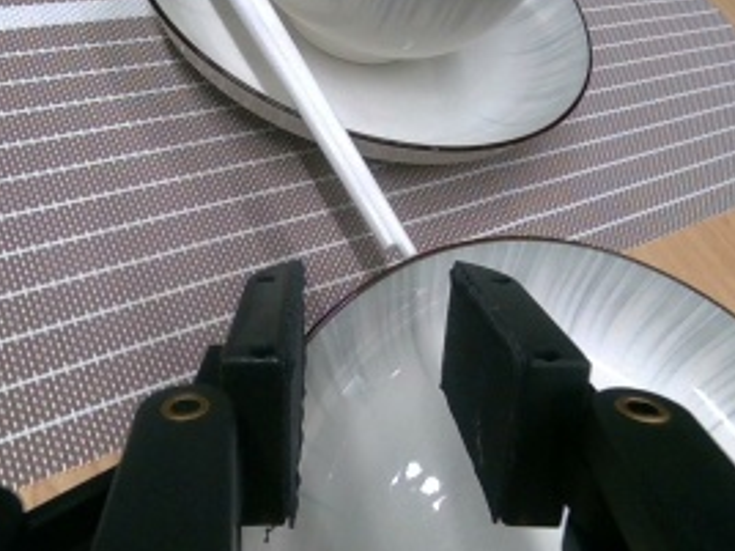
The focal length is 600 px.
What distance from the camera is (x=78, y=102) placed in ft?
0.627

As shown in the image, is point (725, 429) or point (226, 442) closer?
point (226, 442)

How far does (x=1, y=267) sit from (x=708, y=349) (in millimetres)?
201

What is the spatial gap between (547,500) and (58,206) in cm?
15.5

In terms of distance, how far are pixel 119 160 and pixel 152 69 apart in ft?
0.142

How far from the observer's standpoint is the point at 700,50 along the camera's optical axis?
13.43 inches

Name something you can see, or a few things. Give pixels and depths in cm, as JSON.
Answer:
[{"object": "shiny empty plate", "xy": [700, 371], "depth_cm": 18.0}]

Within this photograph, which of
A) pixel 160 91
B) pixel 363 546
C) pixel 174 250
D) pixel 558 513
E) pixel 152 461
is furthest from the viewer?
pixel 160 91

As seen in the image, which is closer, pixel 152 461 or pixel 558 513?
pixel 152 461

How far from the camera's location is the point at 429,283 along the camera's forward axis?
15.5 cm

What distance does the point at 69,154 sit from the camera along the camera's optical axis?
18.0 centimetres

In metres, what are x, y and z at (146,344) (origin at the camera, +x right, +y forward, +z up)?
(-0.061, 0.160, -0.019)

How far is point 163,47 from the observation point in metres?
0.215

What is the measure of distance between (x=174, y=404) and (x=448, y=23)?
0.517ft

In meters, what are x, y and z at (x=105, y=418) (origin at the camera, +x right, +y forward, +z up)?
(-0.067, 0.147, -0.037)

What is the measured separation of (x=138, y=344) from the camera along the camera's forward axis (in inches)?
6.25

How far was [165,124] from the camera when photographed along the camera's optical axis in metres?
0.198

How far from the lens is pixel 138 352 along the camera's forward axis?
0.158 metres
